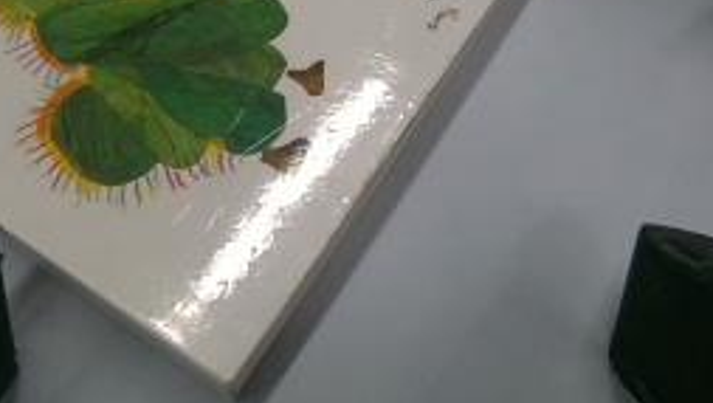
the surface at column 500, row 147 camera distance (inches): 5
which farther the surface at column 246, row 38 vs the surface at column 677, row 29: surface at column 677, row 29
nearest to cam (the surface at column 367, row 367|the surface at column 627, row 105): surface at column 367, row 367
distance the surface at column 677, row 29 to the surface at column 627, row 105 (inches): 1
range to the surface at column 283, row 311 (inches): 3
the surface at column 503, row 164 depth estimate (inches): 4
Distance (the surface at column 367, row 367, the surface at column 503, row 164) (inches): 2
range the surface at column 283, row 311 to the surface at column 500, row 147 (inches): 2
